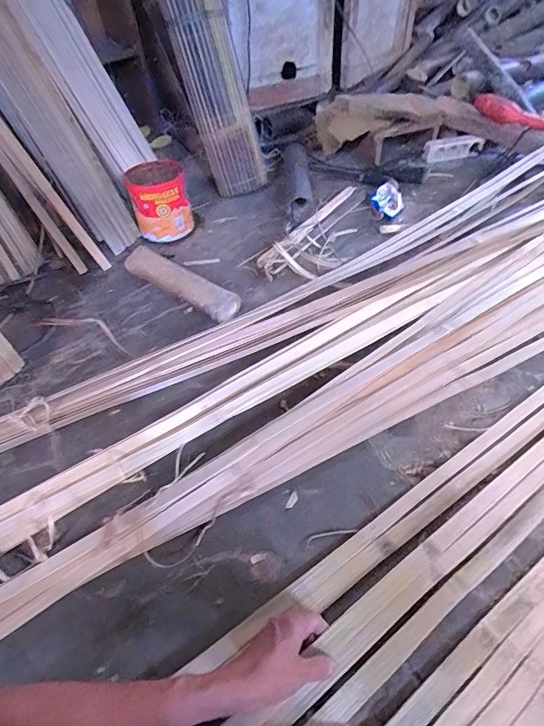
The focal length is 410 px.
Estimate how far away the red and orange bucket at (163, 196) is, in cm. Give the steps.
Endpoints: (147, 162), (174, 242)
Actual size: about 23.0 cm
Apparent size = sqrt((174 - 147)^2 + (242 - 162)^2) = 84 px
Distance from the camera = focal length * actual size / apparent size = 410 * 23.0 / 84 = 112.3 cm
